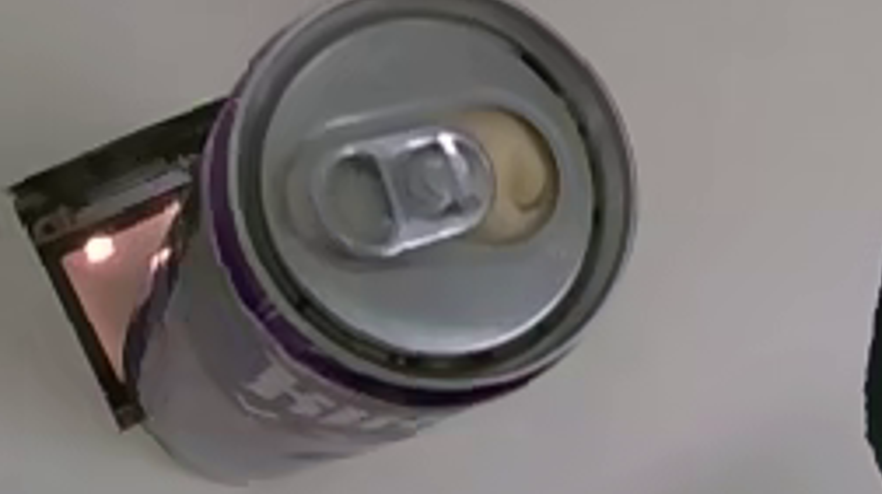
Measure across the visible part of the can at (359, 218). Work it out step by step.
True span ≈ 5.5 cm
Endpoints: (278, 36), (447, 413)
Span in the image = √((447 − 278)² + (413 − 36)²) = 413 px
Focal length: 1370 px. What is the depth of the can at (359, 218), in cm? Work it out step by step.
Distance from the camera = focal length × true span ÷ span in the image = 1370 × 5.5 ÷ 413 = 18.2 cm
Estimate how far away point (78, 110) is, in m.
0.31
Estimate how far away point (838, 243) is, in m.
0.37
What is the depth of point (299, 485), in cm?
30.6
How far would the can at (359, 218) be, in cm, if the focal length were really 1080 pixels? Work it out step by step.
Distance from the camera = focal length × true span ÷ span in the image = 1080 × 5.5 ÷ 413 = 14.4 cm
